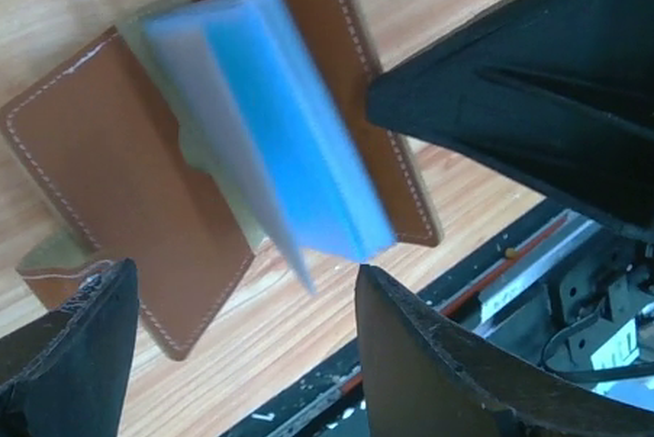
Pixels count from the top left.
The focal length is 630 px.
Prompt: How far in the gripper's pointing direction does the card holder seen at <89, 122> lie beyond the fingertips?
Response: 6.7 centimeters.

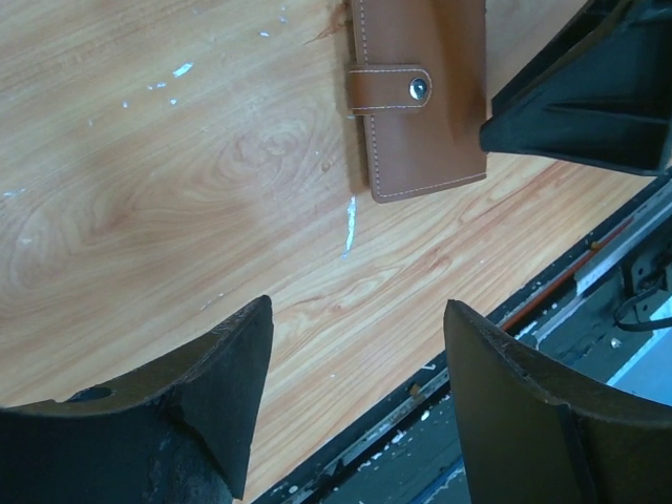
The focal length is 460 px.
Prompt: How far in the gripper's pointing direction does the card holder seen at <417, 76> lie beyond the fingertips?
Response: 12.3 centimeters.

